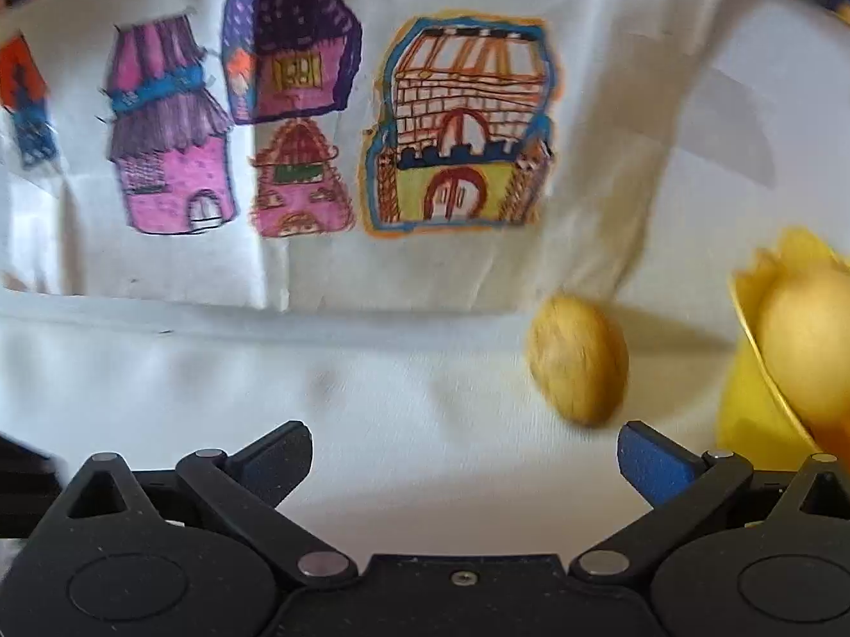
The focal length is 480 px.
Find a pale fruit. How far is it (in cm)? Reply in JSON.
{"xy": [825, 349], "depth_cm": 12.9}
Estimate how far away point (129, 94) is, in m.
0.167
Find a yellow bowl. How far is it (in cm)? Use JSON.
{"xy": [748, 413], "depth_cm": 18.6}
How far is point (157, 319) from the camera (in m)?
0.258
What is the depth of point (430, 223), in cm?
22.3
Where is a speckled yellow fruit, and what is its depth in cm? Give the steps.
Pixel: (577, 359)
Endpoints: (568, 424), (586, 299)
Size in pixels = √((586 - 568)² + (424 - 299)²) = 126 px
Physical size ≈ 6.6 cm
Depth = focal length × physical size / size in pixels = 480 × 6.6 / 126 = 25.1 cm
